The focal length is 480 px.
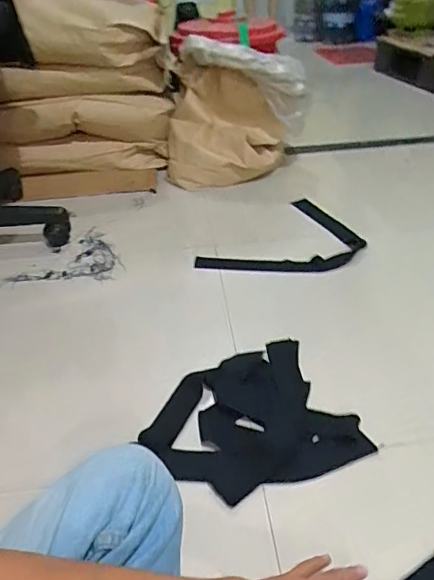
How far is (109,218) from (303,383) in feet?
2.444

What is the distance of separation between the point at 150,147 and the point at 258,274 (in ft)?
2.177

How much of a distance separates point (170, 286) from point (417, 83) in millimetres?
1408

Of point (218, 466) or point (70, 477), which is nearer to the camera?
point (70, 477)

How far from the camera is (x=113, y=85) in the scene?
1390mm

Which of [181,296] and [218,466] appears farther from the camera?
[181,296]

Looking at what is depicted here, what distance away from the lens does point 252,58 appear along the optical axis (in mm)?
1206

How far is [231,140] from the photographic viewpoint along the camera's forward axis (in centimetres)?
137.7

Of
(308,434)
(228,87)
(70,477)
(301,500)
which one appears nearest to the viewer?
(70,477)

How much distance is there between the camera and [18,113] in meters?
1.505

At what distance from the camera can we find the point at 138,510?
0.427m

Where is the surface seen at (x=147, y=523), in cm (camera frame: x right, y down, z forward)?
(-6.2, 20.7, 42.6)

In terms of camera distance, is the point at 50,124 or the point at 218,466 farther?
the point at 50,124

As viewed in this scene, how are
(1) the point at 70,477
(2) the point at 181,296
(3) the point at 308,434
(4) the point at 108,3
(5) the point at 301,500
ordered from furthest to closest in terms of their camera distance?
(4) the point at 108,3 → (2) the point at 181,296 → (3) the point at 308,434 → (5) the point at 301,500 → (1) the point at 70,477

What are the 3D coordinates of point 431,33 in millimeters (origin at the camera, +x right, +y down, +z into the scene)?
(935, -1118, 2110)

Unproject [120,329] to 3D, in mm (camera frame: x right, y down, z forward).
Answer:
(-204, 84, 1022)

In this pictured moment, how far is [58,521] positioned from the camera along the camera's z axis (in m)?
0.413

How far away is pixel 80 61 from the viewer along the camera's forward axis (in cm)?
135.4

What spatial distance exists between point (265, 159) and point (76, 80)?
593 millimetres

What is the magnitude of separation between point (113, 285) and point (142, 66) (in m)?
0.668

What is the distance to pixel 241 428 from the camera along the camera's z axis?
2.263ft

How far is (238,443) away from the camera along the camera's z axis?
67.2 centimetres

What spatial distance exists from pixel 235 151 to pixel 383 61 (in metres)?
1.358
